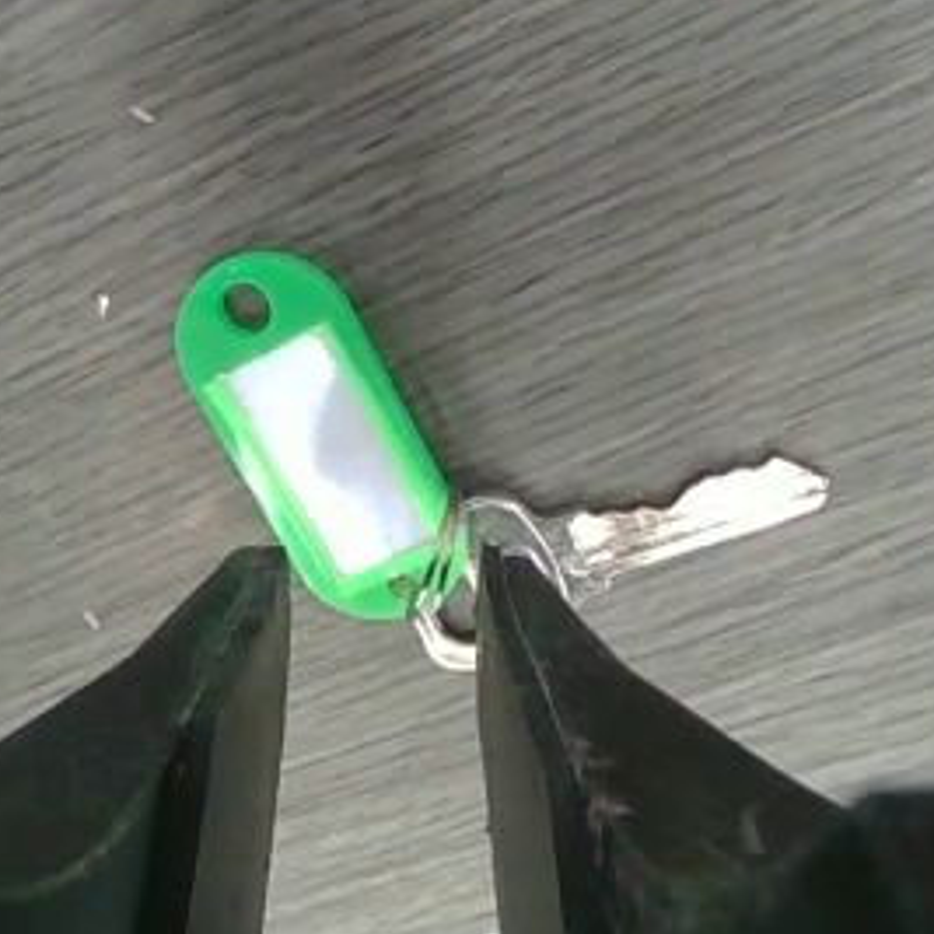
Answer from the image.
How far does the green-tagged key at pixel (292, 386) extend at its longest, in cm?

4.6 centimetres.

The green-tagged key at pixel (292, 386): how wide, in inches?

0.8 inches.

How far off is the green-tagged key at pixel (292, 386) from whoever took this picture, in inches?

6.1 inches.

